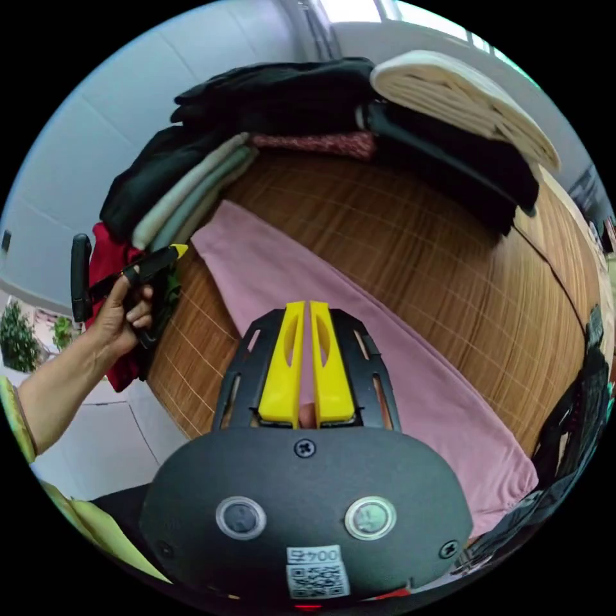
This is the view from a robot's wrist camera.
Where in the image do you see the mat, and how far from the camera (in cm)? <436, 256>, 24.5cm
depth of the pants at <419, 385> 21.0cm.
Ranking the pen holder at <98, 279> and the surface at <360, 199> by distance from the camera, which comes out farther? The camera can't see the pen holder from here.
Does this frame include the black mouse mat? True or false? False.
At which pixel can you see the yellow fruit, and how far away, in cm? I don't see a yellow fruit.
